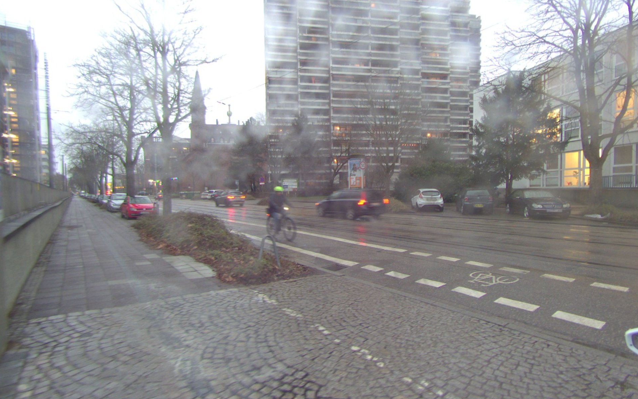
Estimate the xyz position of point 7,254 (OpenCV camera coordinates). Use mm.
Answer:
(-4065, 688, 4336)

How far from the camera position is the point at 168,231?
988 centimetres

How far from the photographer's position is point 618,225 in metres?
12.6

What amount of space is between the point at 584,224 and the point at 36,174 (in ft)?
245

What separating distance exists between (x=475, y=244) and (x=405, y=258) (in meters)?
2.28

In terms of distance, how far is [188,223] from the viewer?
33.0 feet

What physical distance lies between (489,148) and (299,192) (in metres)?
33.2

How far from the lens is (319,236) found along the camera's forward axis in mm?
10888

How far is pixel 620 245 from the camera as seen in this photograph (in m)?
8.01

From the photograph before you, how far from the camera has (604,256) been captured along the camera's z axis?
267 inches

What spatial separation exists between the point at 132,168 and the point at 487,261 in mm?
25914

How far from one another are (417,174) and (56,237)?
25.5 meters

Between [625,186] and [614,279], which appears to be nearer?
[614,279]

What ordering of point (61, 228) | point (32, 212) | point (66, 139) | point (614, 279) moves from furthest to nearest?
point (66, 139) → point (61, 228) → point (32, 212) → point (614, 279)

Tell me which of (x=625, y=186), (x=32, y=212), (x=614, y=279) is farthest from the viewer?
(x=625, y=186)

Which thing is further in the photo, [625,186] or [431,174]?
[431,174]

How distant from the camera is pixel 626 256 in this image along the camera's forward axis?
670 cm

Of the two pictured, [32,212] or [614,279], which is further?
[32,212]

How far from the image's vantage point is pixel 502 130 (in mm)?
22058

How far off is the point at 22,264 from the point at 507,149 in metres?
23.8

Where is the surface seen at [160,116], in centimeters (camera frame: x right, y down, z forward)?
(-677, -339, 1415)

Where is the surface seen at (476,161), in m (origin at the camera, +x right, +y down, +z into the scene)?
(11.21, -2.57, 23.38)

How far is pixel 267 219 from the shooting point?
439 inches
